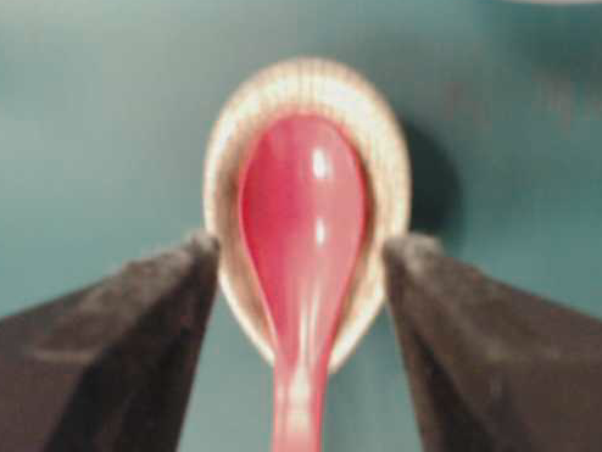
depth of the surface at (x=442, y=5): 255 millimeters.
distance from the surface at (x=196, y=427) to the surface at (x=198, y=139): 97 millimeters.
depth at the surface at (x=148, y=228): 273 millimeters.
